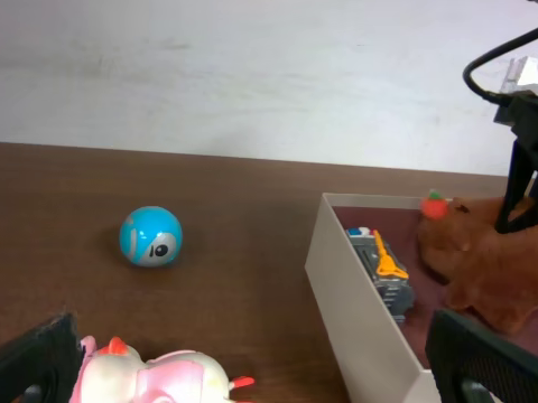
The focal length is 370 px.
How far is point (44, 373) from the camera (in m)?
0.079
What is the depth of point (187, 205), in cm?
47.2
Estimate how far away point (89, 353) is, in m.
0.223
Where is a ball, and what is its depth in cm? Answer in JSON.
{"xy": [150, 237], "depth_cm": 33.0}
